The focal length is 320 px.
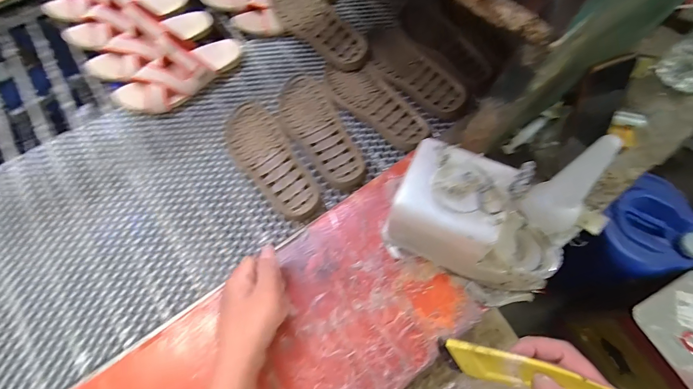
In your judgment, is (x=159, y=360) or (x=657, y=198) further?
(x=657, y=198)

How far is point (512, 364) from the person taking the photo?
0.262m

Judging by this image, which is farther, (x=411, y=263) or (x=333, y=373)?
(x=411, y=263)

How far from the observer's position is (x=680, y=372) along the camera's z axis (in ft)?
2.355

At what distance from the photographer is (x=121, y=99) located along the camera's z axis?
0.575m

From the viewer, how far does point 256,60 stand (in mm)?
647

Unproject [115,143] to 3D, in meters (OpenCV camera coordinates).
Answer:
(-0.416, -0.092, 0.577)

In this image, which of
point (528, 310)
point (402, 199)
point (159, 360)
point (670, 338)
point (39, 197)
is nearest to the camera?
point (402, 199)

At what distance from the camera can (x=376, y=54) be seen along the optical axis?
676mm

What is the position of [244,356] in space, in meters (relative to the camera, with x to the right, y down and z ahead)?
(-0.100, 0.159, 0.312)

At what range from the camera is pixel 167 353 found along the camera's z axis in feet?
1.326

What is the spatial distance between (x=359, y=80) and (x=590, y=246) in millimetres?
789

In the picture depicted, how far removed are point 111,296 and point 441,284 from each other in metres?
0.472

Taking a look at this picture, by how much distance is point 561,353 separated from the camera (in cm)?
28.4

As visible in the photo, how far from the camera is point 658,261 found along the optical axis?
828mm

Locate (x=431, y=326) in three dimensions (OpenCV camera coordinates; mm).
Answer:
(105, 164, 397)

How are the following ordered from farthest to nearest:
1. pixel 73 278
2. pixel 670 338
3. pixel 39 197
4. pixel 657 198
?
pixel 657 198
pixel 670 338
pixel 39 197
pixel 73 278

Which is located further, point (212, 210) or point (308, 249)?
point (212, 210)

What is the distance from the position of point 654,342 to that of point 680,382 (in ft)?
0.302

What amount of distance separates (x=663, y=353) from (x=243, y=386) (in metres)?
0.939

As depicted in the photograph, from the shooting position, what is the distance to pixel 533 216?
468 mm

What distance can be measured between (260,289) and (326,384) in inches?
5.72

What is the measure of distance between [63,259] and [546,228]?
718mm
